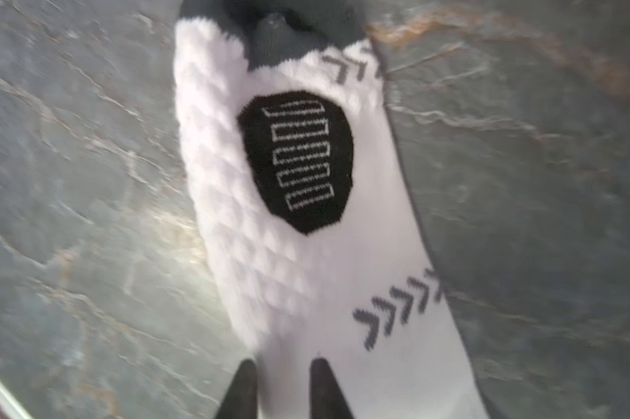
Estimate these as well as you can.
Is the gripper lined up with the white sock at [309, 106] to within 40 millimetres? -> No.
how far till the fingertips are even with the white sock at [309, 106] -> 64 millimetres.
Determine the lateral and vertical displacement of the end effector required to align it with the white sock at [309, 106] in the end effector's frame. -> Right by 10 millimetres / up by 58 millimetres.
